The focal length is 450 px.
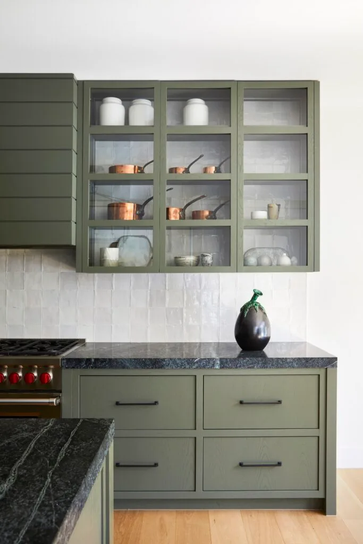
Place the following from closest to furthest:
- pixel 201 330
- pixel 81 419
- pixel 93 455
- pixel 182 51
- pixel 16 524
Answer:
1. pixel 16 524
2. pixel 93 455
3. pixel 81 419
4. pixel 182 51
5. pixel 201 330

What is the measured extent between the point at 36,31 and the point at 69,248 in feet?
4.35

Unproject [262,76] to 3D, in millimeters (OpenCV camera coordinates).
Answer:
(500, -1200, 2783)

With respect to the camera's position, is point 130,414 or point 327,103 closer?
point 130,414

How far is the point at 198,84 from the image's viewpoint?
2801 mm

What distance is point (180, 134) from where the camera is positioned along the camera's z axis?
281 centimetres

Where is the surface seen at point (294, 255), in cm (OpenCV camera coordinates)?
(70, -10, 280)

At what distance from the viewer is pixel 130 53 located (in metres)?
2.48

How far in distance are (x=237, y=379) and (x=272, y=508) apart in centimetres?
75

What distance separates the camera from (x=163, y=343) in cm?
304

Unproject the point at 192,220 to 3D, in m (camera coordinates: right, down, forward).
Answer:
(0.07, -0.32, 2.78)

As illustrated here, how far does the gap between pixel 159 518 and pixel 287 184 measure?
2.05 meters

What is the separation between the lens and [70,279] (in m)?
3.10

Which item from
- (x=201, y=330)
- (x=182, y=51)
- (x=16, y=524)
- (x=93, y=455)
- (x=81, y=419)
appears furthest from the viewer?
(x=201, y=330)

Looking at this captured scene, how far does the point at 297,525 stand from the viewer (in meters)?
2.36

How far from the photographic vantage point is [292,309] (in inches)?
122

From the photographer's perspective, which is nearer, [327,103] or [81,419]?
[81,419]

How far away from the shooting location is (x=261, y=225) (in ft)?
9.12

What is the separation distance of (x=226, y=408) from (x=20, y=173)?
181 centimetres

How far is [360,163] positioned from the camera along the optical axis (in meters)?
3.13

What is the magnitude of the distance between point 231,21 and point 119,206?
1.20 meters

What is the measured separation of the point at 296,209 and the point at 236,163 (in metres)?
0.46
